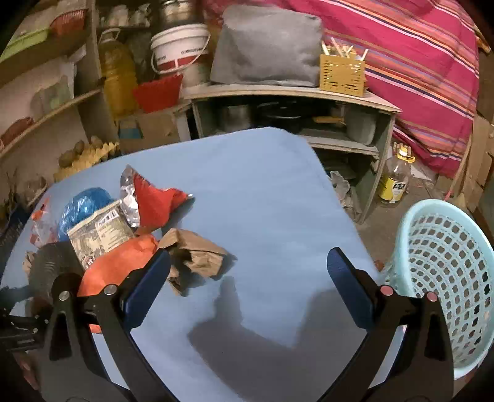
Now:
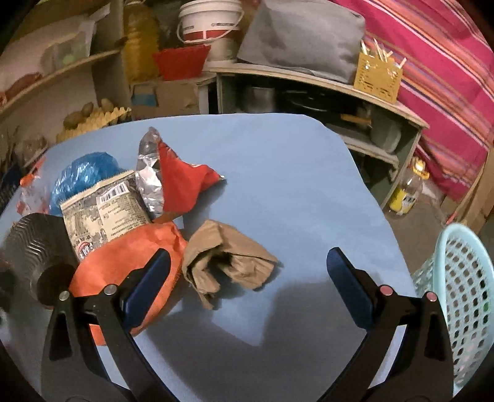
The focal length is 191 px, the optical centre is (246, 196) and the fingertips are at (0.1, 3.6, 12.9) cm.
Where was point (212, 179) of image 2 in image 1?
[181, 199]
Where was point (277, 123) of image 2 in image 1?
[241, 141]
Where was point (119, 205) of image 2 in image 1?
[112, 226]
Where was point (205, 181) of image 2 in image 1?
[174, 201]
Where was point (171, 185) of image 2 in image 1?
[146, 206]
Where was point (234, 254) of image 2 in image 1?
[190, 250]
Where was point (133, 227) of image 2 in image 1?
[123, 241]
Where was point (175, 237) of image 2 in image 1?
[154, 245]
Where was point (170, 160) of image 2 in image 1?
[145, 188]
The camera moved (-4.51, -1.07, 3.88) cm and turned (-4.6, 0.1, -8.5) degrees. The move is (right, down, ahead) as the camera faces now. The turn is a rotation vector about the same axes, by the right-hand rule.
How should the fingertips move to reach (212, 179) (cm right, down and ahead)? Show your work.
Match in image 1: (181, 199)
Lens distortion: too large to triangulate
Estimated depth ~ 18.4 cm
Right of the camera = (x - centre x) * depth / focal length = (212 - 246) * 18.4 / 191 = -3.3 cm
Down from the camera = (y - centre y) * depth / focal length = (179 - 196) * 18.4 / 191 = -1.6 cm
From the fingertips = (right, down, depth) - fingertips = (-3.3, -1.6, 18.4) - (0.1, 3.6, 12.9) = (-3.4, -5.2, 5.5) cm
If I closed now, would that point be between the fingertips? no
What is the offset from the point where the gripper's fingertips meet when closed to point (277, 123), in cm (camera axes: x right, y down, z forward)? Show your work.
Match in image 1: (241, 141)
Lens distortion: small
Without the rotation = (241, 141) rotated by (4.6, -0.1, 8.5) degrees = (250, 124)
Disparity in x = 250 - 277 = -27 px
Pixels from centre = 250 - 246 = 4 px
Depth = (focal length * move right - pixels from centre * move ahead) / disparity = (191 * (-4.51) - 4 * 3.88) / (-27) = (-861.41 - 15.52) / (-27) = -876.93 / (-27) = 32.5 cm
Right of the camera ~ 5.5 cm
Down from the camera ~ -13.2 cm
From the fingertips = (right, down, depth) - fingertips = (5.5, -13.2, 32.5) - (0.1, 3.6, 12.9) = (5.4, -16.8, 19.6) cm
If I closed now, would that point be between the fingertips? no
